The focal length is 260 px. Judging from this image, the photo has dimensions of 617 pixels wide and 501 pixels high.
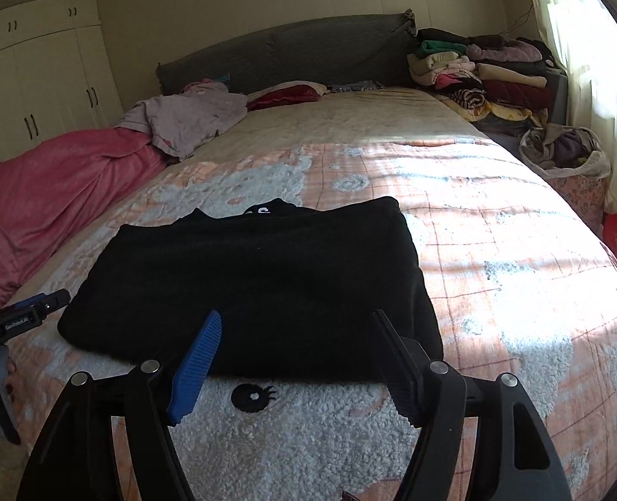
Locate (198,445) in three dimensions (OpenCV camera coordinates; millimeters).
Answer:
(-76, 140, 137)

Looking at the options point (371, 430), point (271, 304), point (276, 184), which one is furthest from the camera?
point (276, 184)

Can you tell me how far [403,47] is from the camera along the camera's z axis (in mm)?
1372

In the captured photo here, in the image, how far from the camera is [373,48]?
55.99 inches

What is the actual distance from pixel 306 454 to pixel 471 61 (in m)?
1.808

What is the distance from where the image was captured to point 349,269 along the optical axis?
0.234m

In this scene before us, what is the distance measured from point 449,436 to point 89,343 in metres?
0.323

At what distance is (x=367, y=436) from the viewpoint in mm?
136

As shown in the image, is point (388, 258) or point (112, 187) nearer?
point (388, 258)

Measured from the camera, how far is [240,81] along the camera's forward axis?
1.696 meters

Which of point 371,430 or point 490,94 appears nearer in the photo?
point 371,430

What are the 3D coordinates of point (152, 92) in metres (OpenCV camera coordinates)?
(-1.525, -1.572, 1.929)

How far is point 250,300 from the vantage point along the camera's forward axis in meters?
0.230

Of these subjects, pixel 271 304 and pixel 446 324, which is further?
pixel 271 304

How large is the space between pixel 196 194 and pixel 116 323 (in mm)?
338

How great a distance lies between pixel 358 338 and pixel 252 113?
4.800ft

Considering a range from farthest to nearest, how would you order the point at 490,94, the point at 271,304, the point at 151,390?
1. the point at 490,94
2. the point at 271,304
3. the point at 151,390

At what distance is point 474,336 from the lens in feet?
0.569

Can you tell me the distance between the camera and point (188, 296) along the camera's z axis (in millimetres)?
242

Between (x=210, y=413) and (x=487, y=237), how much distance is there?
0.337m

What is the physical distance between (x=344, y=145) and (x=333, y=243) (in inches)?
15.81

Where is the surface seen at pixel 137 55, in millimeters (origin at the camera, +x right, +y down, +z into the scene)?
(-1671, -1953, 1654)

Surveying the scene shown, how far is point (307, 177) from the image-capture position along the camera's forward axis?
0.465m
